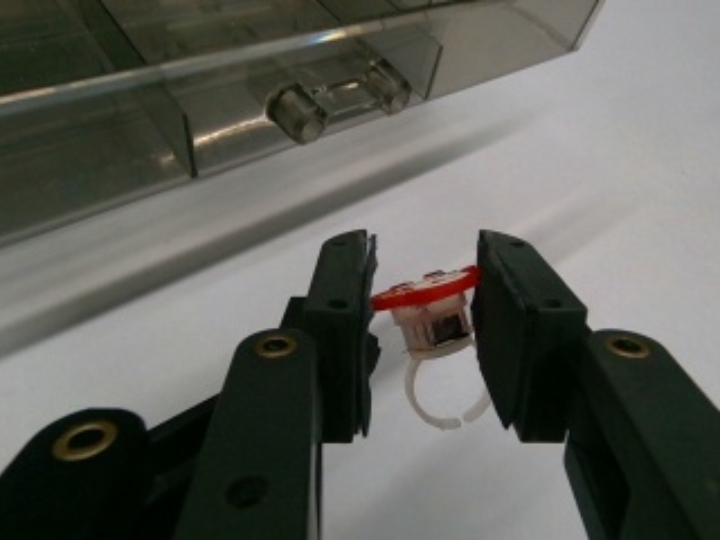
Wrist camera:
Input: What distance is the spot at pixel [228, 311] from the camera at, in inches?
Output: ~7 in.
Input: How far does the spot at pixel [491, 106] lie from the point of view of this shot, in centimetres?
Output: ~27 cm.
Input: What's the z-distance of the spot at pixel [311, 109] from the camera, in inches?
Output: ~4 in.
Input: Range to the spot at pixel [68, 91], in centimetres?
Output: ~8 cm.
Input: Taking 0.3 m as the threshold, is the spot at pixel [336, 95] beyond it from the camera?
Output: Nope.
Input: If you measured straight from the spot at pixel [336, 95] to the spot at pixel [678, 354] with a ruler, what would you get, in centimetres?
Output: ~16 cm.
